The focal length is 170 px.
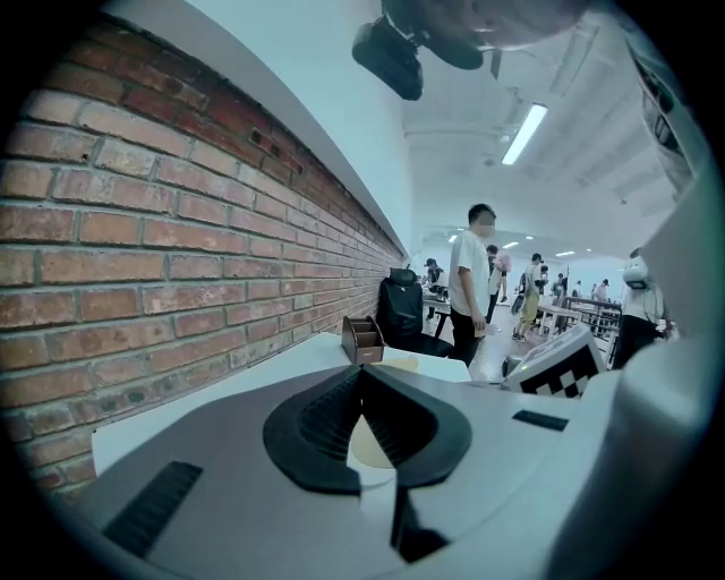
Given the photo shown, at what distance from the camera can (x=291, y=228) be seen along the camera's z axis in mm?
497

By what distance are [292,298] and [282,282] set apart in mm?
74

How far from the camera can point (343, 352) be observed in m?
0.571

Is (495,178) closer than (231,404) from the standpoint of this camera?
No

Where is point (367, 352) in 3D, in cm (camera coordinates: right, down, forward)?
(1.7, 20.1, 50.4)

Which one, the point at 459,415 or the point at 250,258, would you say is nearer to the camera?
the point at 459,415

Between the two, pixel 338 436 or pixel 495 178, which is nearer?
pixel 338 436

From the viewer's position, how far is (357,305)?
44.64 inches

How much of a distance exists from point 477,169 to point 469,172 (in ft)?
0.592

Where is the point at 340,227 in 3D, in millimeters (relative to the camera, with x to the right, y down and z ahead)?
(-103, -291, 784)

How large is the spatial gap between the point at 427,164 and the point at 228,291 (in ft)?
11.320

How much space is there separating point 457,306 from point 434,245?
2.773 metres

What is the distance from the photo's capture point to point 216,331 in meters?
0.307

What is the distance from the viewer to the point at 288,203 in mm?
464

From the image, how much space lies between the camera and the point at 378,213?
100.8 cm

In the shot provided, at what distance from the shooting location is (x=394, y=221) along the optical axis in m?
1.361

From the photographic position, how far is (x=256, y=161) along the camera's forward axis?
32.7 cm
